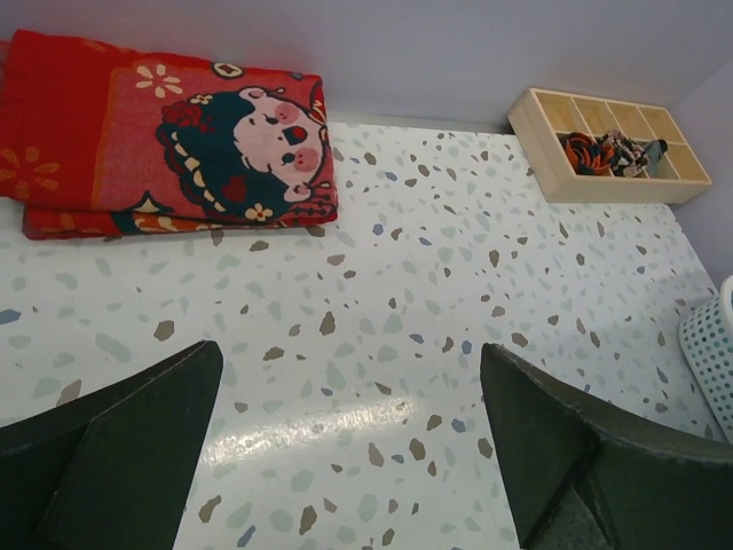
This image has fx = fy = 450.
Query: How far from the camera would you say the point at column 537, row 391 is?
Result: 100 millimeters
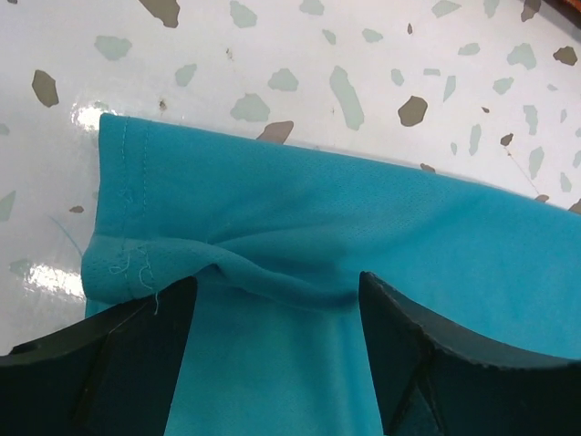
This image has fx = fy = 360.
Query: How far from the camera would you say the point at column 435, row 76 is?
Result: 190 millimeters
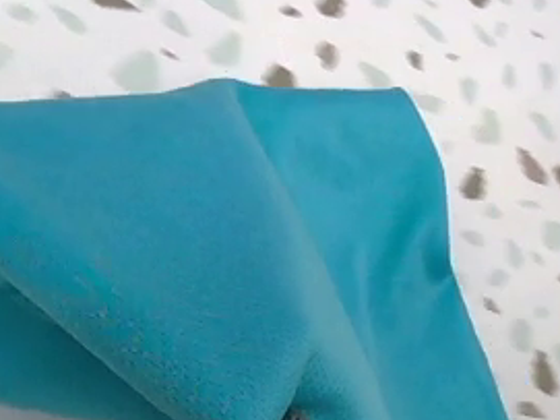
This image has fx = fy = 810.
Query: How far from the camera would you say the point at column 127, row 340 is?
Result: 137 millimeters
